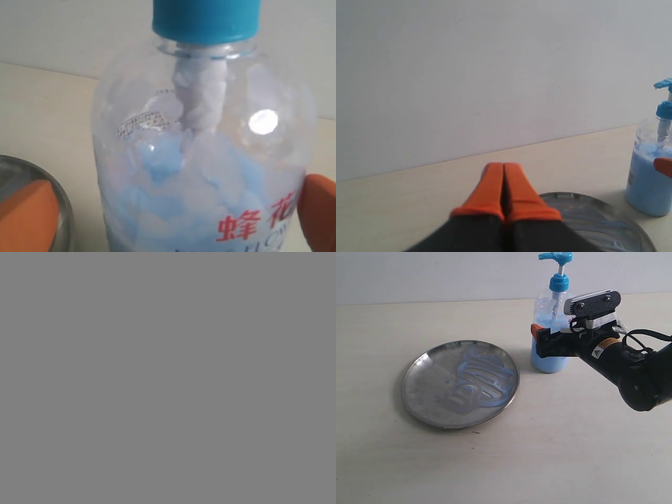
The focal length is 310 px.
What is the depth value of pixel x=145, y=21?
approximately 15.8 inches
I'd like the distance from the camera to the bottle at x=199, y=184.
approximately 3.4 inches
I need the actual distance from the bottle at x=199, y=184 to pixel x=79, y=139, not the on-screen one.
approximately 11.2 inches
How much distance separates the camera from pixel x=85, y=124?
approximately 14.7 inches
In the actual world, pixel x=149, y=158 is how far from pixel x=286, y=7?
approximately 11.8 inches
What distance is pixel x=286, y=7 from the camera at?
approximately 12.8 inches
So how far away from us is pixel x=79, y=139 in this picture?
approximately 13.8 inches
